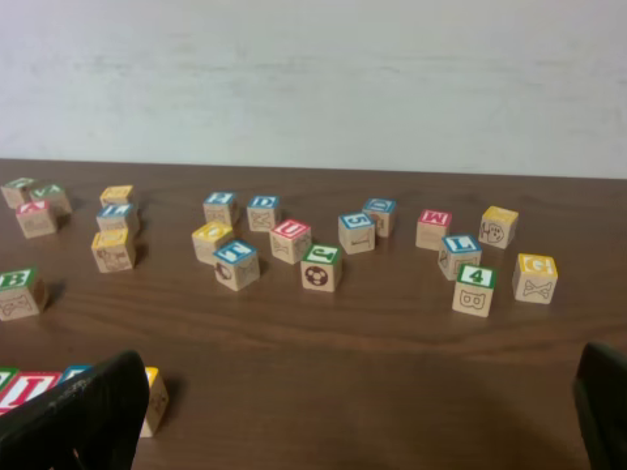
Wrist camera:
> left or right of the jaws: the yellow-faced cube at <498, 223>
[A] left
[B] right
[B]
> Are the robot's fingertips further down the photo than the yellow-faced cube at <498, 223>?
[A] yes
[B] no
[A]
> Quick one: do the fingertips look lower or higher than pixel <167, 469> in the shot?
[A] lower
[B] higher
[B]
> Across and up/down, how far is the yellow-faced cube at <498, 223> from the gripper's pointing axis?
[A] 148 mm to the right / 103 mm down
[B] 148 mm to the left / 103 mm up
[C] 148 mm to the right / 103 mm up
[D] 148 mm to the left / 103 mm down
[A]
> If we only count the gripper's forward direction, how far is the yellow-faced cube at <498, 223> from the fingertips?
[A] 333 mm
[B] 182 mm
[A]
